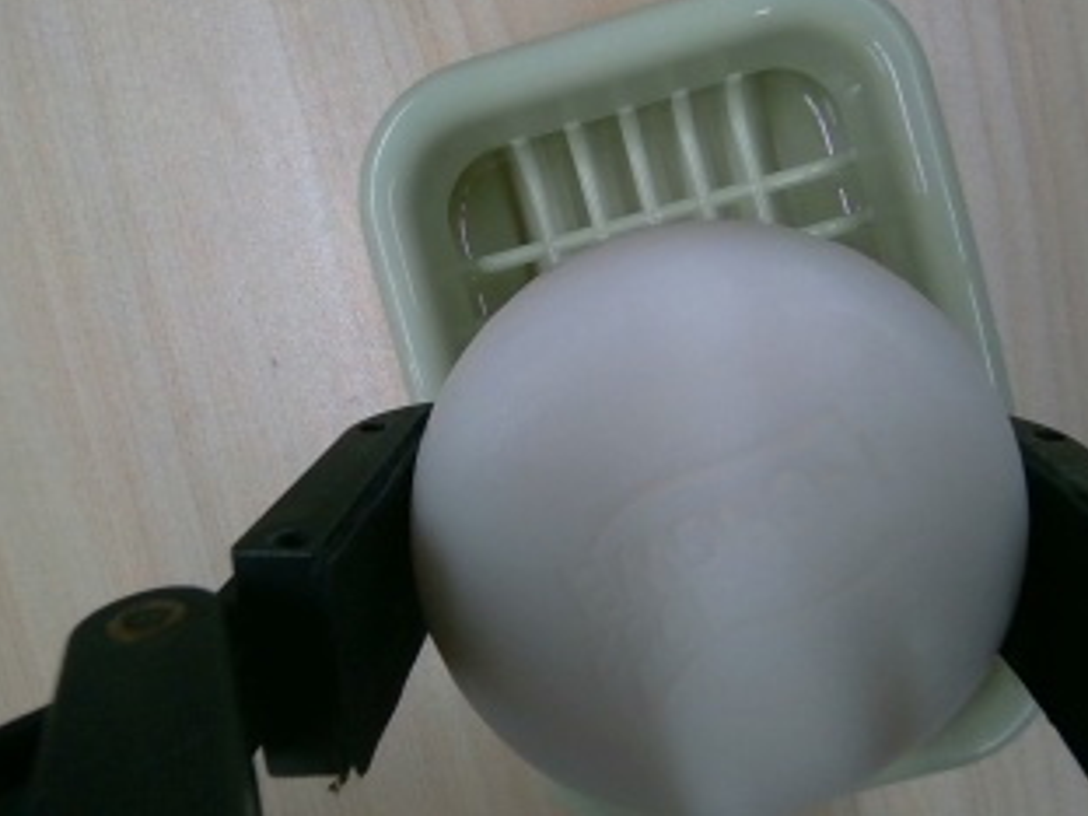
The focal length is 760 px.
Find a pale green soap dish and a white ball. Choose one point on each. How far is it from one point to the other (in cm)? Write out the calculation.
Pale green soap dish: pixel (729, 106), depth ≈ 11.5 cm
White ball: pixel (718, 502), depth ≈ 6.6 cm
Offset across the image ≈ 5.3 cm
Depth offset = 11.5 − 6.6 = 4.9 cm
Distance = √(offset across the image² + depth offset²) = √(5.3² + 4.9²) = 7.2 cm
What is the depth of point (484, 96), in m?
0.106
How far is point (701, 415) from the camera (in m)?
0.066
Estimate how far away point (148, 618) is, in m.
0.062
